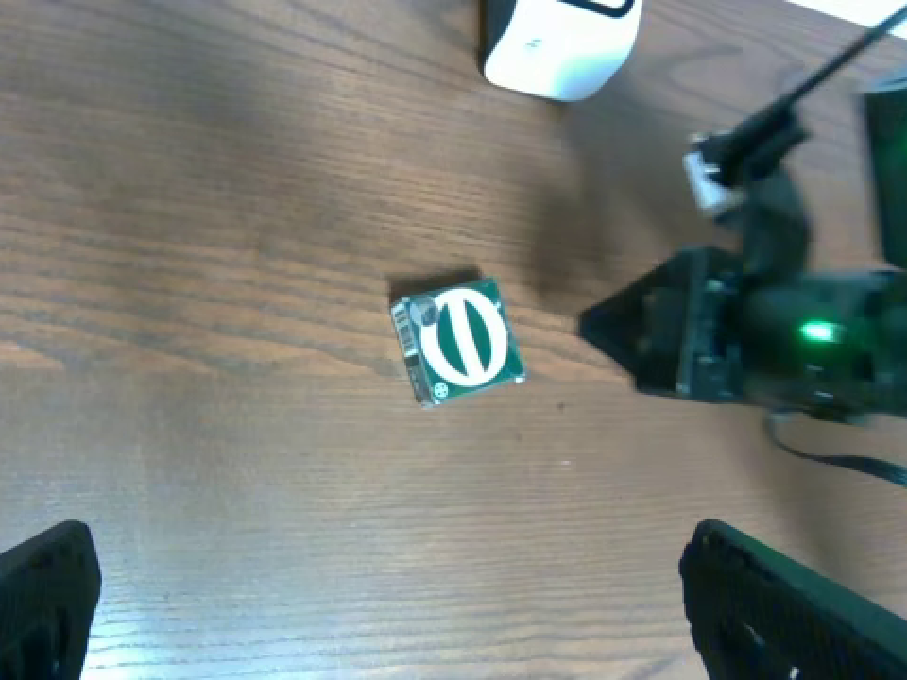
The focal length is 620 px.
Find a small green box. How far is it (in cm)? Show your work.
Pixel: (452, 327)
Edge pixels: (404, 355), (508, 327)
Span in pixels = sqrt((508 - 404)^2 + (355 - 327)^2) = 108 px
Actual span: about 6.3 cm
Depth = focal length * actual span / span in pixels = 620 * 6.3 / 108 = 36.2 cm
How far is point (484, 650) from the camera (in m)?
0.352
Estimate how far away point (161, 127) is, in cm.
33.7
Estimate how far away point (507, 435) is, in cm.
37.9
